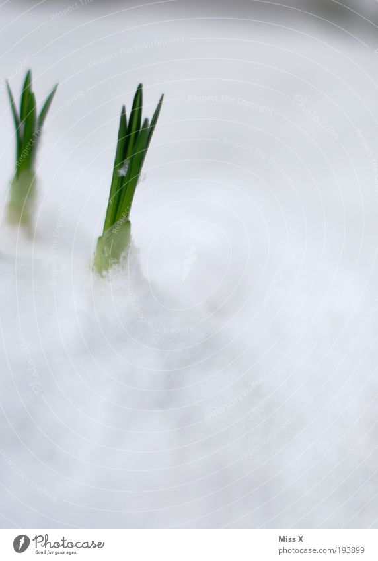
> the pale green stem base at column 22, row 199 how wide
In cm, please.
1.2cm
> Measure the width of the narrow green leaf at column 115, row 172 from the image. In cm, please.
0.5cm
> Give an estimate of the overall length of the pale green stem base at column 22, row 199.
a: 1.5cm
b: 0.5cm
c: 0.9cm
d: 2.7cm
d: 2.7cm
> What's the span of the green sprout at column 125, row 182 along its longest direction?
a: 9.1cm
b: 29.9cm
c: 5.0cm
d: 16.5cm
a: 9.1cm
> How far into the scene is the narrow green leaf at column 115, row 172, counting from the camera?
a: 16.8cm
b: 8.3cm
c: 33.9cm
d: 4.1cm
c: 33.9cm
